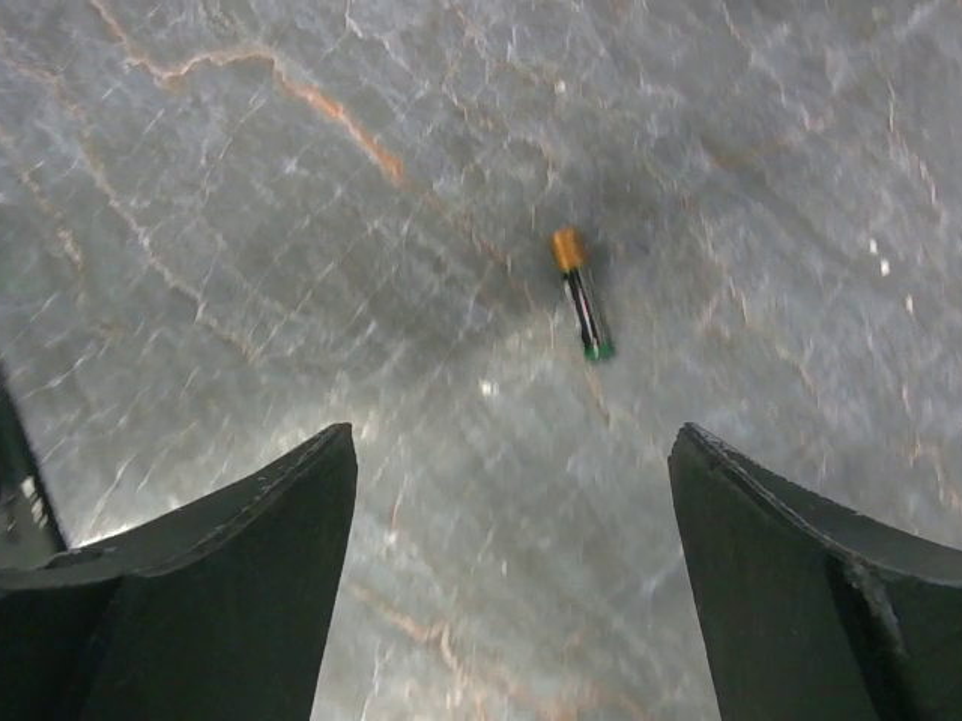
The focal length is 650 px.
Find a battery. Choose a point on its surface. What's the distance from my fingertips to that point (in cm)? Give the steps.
Where the fingertips would meet: at (512, 435), depth ≈ 15.0 cm
Battery: at (568, 251), depth ≈ 21.1 cm
Forward = object depth - fingertip depth = 21.1 - 15.0 = 6.1 cm
Right of the fingertips ≈ 1.7 cm
Down from the fingertips ≈ -5.3 cm
Total distance = sqrt(forward^2 + right^2 + down^2) = sqrt(6.1^2 + 1.7^2 + (-5.3)^2) = 8.3 cm
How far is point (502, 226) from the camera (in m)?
0.221
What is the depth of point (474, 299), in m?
0.220
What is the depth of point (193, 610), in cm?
7.5
